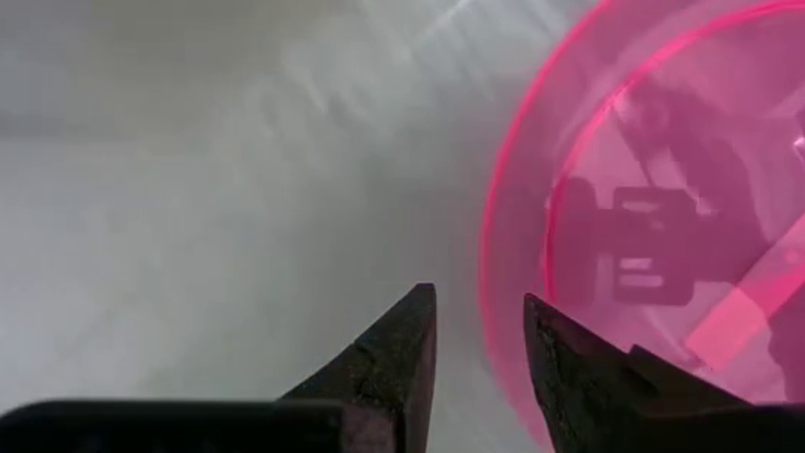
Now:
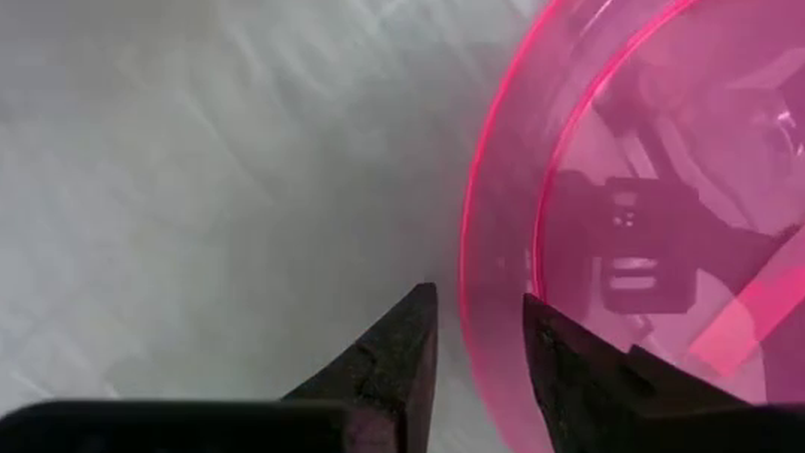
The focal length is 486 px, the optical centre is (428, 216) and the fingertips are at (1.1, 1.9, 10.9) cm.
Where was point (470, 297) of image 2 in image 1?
[489, 294]
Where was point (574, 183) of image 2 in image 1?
[580, 188]
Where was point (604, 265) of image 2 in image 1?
[614, 262]
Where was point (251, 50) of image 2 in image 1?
[308, 79]
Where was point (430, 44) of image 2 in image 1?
[456, 73]
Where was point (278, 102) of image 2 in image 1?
[330, 124]
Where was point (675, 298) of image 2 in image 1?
[675, 293]
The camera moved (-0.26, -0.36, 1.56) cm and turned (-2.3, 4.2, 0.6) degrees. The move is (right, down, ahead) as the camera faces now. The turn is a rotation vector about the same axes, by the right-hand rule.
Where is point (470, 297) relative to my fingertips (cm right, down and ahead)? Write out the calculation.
Match in image 1: (489, 294)
Lens distortion: small
Corrected for the turn = (489, 294) rotated by (2.3, -4.2, -0.6) degrees = (454, 273)
Shift in y = 273 − 297 = -24 px
Pixels from centre = 273 − 216 = 57 px
Depth = (focal length × move down − pixels from centre × move ahead) / shift = (486 × (-0.36) − 57 × 1.56) / (-24) = (-174.96 − 88.92) / (-24) = -263.88 / (-24) = 11.0 cm
Right of the camera = (x − centre x) × depth / focal length = (470 − 428) × 11.0 / 486 = 1.0 cm
Down from the camera = (y − centre y) × depth / focal length = (297 − 216) × 11.0 / 486 = 1.8 cm
Offset = (right, down, depth) − fingertips = (1.0, 1.8, 11.0) − (1.1, 1.9, 10.9) = (-0.1, -0.1, 0.1) cm
Would closing now pinch that exact spot? yes
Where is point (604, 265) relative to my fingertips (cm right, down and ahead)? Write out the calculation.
Match in image 1: (614, 262)
Lens distortion: small
Corrected for the turn = (614, 262) rotated by (2.3, -4.2, -0.6) degrees = (574, 240)
Shift in x = 574 − 604 = -30 px
Pixels from centre = 574 − 428 = 146 px
Depth = (focal length × move right − pixels from centre × move ahead) / shift = (486 × (-0.26) − 146 × 1.56) / (-30) = (-126.36 − 227.76) / (-30) = -354.12 / (-30) = 11.8 cm
Right of the camera = (x − centre x) × depth / focal length = (604 − 428) × 11.8 / 486 = 4.3 cm
Down from the camera = (y − centre y) × depth / focal length = (265 − 216) × 11.8 / 486 = 1.2 cm
Offset = (right, down, depth) − fingertips = (4.3, 1.2, 11.8) − (1.1, 1.9, 10.9) = (3.2, -0.7, 0.9) cm
Would closing now pinch that exact spot? maybe
